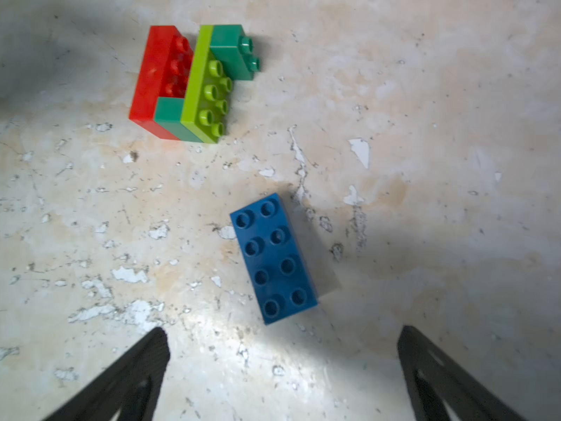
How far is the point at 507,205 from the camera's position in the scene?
13.4cm

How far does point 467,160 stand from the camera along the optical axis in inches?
5.52

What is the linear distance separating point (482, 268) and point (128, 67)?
288mm

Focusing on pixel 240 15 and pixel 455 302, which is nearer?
pixel 455 302

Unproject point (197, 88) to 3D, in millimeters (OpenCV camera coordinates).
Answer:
(-51, -71, 144)

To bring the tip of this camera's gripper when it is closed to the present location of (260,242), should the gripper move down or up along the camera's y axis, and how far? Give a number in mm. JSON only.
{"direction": "up", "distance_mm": 32}

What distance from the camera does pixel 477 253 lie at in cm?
13.4

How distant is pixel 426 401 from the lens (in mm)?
72

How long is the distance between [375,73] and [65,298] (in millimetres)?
272

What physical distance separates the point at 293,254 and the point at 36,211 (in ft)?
0.728

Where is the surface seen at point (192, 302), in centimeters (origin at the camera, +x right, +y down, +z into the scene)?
(-5.9, 5.8, 16.0)

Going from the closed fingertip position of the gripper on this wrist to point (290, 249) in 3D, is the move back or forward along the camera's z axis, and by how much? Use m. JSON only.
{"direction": "forward", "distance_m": 0.035}

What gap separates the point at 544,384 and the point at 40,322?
1.053 feet

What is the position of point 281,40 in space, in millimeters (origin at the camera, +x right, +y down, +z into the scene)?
(1, -118, 172)

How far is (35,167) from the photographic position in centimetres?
20.0

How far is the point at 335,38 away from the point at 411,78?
0.059m

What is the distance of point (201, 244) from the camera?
0.164 metres

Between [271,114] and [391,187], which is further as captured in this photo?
[271,114]

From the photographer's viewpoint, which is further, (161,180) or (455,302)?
(161,180)

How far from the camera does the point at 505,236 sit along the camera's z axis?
13.2cm

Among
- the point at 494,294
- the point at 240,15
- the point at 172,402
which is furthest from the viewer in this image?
the point at 240,15

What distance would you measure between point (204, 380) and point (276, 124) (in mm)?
165

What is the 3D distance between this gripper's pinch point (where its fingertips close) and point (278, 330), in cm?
5.5

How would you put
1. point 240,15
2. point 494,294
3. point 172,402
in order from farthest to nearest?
point 240,15 → point 172,402 → point 494,294

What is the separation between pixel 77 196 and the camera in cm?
18.8

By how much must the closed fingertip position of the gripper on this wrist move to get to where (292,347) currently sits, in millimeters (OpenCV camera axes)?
(8, 29, 48)

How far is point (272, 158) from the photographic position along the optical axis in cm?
16.2
